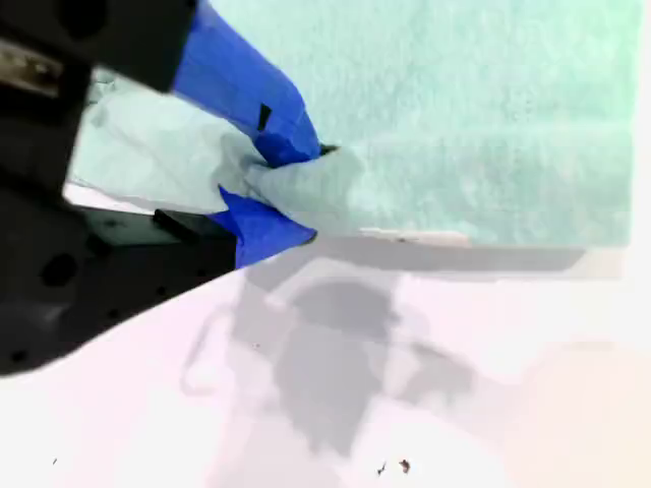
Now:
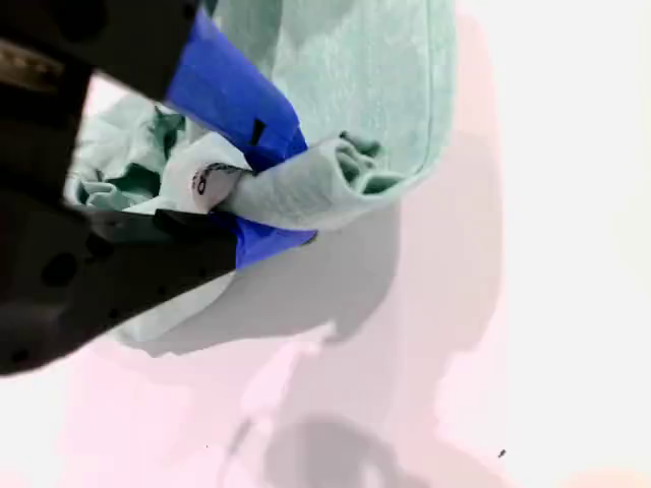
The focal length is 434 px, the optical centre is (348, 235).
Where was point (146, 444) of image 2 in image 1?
[189, 369]
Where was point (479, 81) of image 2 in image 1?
out of view
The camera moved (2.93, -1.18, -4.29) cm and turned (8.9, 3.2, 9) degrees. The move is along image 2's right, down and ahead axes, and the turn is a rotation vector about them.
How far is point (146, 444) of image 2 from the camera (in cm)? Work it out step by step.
In image 1: (189, 369)
Lens distortion: too large to triangulate
Depth ~ 18.4 cm
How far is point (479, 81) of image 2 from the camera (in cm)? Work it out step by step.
In image 1: out of view, so can't triangulate
Depth ~ 15.4 cm
